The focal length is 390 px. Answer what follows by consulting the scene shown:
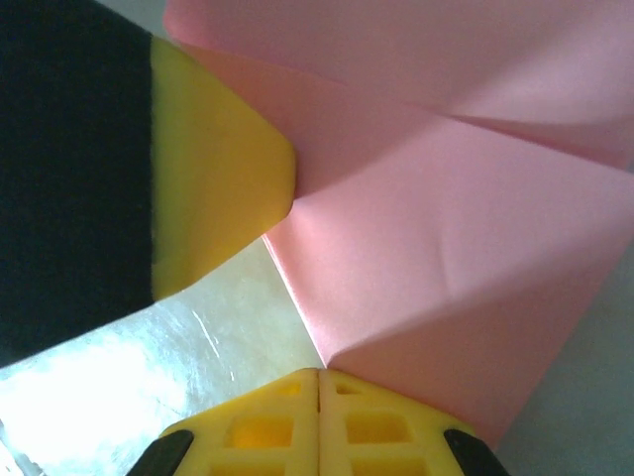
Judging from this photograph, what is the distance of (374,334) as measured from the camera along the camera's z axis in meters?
0.084

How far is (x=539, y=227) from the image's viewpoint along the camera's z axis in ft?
0.211

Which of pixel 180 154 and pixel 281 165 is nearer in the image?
pixel 180 154

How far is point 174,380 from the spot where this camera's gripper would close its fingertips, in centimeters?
5.9

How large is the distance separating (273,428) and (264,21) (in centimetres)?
8.3

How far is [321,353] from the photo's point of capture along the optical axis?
3.67 inches

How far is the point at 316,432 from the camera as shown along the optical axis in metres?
0.063

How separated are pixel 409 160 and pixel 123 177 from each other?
0.049m

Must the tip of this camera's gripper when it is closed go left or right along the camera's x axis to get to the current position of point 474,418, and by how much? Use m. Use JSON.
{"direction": "right", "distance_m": 0.030}

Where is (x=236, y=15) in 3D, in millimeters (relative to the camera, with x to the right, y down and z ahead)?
(-18, -51, 87)

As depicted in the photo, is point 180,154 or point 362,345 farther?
point 362,345

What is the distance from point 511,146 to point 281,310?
0.062m

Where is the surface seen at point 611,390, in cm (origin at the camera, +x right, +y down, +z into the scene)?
(4.8, 2.4, 6.3)

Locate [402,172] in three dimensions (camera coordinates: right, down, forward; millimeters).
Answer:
(16, -13, 74)

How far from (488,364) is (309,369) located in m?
0.038

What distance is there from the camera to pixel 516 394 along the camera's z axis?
0.234 feet

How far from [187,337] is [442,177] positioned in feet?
0.291

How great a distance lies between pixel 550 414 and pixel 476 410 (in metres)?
0.013

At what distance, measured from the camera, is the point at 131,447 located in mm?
151

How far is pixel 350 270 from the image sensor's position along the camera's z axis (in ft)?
0.277

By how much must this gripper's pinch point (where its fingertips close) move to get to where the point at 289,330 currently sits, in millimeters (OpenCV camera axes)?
(-7, -13, 3)

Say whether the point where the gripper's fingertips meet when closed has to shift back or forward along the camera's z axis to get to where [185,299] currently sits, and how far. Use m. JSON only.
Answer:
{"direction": "forward", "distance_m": 0.022}

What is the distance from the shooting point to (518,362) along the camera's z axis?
0.230ft

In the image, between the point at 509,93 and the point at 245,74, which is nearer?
the point at 509,93

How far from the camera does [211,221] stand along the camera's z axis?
2.40 inches
